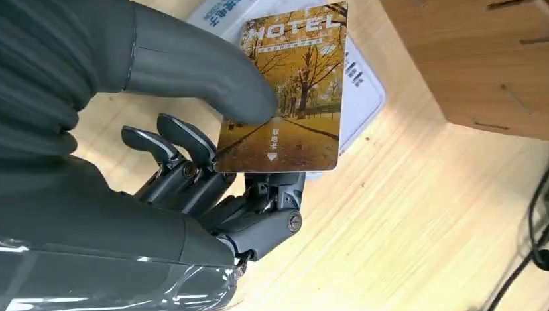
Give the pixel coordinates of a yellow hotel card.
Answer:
(290,95)

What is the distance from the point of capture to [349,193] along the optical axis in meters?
0.252

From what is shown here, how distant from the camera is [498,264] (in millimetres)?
355

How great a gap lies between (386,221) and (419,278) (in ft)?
0.307

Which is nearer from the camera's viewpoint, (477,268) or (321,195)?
(321,195)

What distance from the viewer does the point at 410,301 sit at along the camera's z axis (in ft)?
1.026

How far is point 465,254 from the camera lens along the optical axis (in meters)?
0.327

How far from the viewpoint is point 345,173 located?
246 millimetres

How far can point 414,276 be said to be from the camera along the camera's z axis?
0.999 ft

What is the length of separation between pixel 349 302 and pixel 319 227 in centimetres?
9.3

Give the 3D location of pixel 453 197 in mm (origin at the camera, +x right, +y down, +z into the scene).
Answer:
(187, 44, 298)

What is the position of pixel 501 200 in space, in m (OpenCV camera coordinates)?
(0.262, 0.052, 0.327)

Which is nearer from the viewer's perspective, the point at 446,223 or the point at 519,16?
the point at 519,16

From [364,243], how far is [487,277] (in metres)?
0.210

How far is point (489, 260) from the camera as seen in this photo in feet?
1.137

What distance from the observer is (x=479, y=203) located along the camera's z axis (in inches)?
12.41

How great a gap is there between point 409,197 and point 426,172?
2.9 centimetres

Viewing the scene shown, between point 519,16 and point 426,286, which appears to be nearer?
point 519,16
